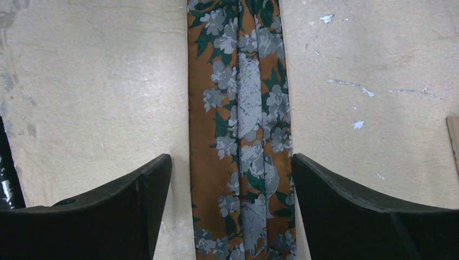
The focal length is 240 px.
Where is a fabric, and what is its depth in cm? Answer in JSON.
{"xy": [243, 199], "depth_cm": 14.8}
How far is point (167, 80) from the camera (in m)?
0.15
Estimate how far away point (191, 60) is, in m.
0.14
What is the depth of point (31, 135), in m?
0.16
